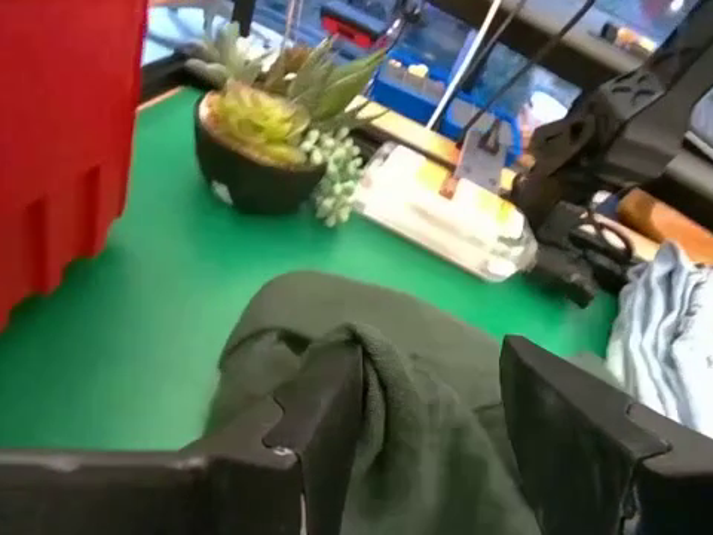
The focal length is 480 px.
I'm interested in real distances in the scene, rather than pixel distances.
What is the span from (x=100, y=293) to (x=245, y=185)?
118 mm

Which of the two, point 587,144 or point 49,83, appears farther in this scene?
point 587,144

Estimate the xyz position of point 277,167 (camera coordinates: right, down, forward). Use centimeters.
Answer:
(-5.3, -6.7, 32.3)

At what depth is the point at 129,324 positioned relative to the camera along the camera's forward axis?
0.834 feet

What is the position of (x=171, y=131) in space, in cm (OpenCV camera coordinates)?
(-15.0, -11.1, 39.7)

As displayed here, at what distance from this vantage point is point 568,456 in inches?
2.77

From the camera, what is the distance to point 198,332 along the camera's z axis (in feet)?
0.876

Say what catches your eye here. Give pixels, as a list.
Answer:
- green cloth (398,401)

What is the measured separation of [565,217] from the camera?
42.4cm

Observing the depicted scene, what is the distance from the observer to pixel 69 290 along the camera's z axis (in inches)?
10.06

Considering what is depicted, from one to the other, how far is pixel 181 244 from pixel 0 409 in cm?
13.6

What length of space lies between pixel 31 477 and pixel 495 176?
51.5 cm

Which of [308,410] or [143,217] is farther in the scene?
[143,217]

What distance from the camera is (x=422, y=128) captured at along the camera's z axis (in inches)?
22.35

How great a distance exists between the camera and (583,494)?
0.219ft

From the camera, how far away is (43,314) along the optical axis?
0.240 metres

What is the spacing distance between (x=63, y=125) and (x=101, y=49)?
0.033 metres
